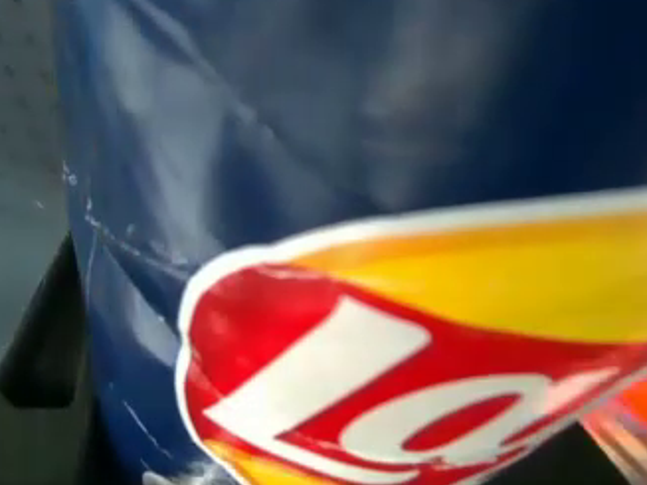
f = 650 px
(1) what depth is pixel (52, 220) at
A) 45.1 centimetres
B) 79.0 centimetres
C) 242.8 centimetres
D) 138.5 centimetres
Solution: A) 45.1 centimetres
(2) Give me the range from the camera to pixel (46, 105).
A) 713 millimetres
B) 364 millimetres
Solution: B) 364 millimetres
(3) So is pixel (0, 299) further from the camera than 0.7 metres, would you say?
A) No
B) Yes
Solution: A) No
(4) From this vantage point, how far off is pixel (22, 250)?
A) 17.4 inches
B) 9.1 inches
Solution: A) 17.4 inches
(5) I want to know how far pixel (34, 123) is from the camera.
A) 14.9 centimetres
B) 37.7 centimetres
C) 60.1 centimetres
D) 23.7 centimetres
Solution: B) 37.7 centimetres
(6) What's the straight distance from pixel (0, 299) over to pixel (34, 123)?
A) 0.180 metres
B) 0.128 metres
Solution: B) 0.128 metres
